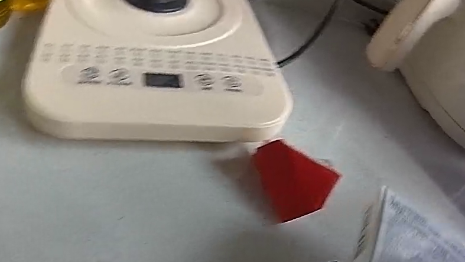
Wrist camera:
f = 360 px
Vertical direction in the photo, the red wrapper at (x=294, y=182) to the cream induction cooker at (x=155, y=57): up.
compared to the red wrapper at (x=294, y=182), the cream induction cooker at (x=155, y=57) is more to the left in this shot.
